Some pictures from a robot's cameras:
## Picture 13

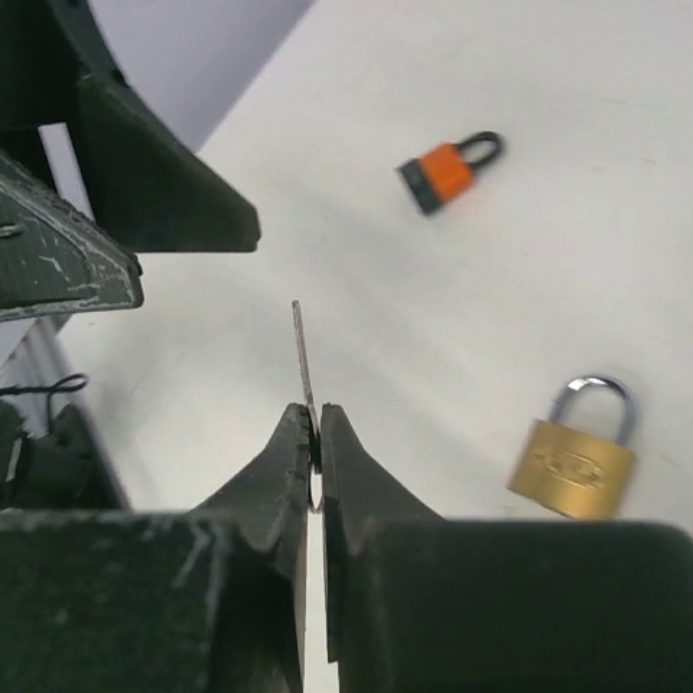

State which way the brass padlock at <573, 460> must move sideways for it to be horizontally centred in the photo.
Left
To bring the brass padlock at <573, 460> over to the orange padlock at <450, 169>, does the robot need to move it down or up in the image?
Up
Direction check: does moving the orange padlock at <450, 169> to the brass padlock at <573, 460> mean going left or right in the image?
Right
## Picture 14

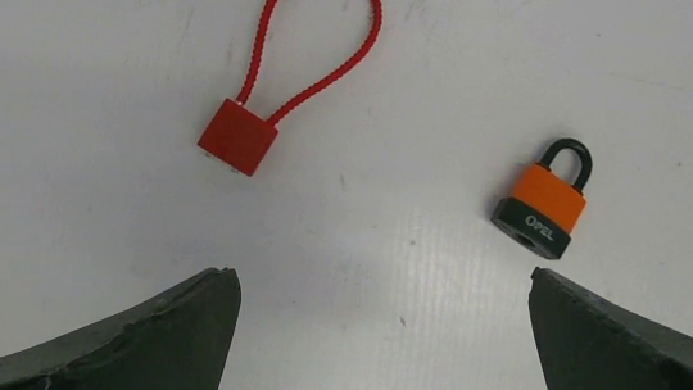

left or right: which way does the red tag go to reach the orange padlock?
Right
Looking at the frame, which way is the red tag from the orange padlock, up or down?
Up
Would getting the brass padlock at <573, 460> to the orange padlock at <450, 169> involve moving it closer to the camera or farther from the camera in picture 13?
Farther
